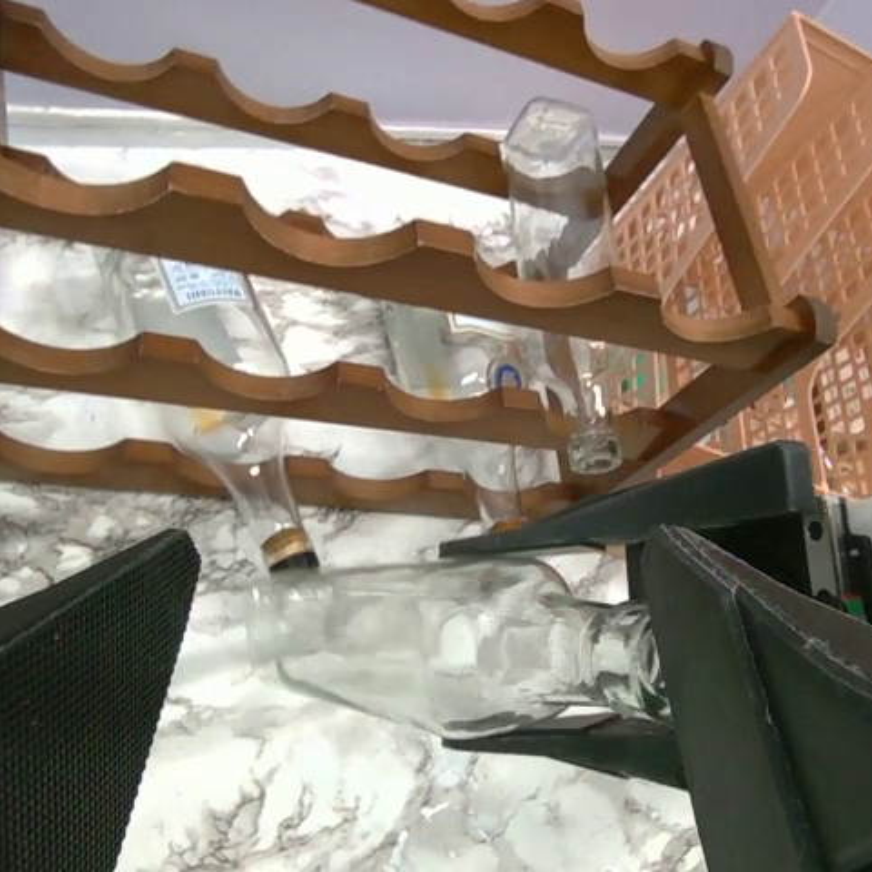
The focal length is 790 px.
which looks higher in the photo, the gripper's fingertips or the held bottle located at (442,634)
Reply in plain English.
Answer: The gripper's fingertips are higher in the photo.
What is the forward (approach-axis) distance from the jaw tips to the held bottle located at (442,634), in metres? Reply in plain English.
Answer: It's 0.031 meters.
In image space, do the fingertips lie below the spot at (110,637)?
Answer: No.
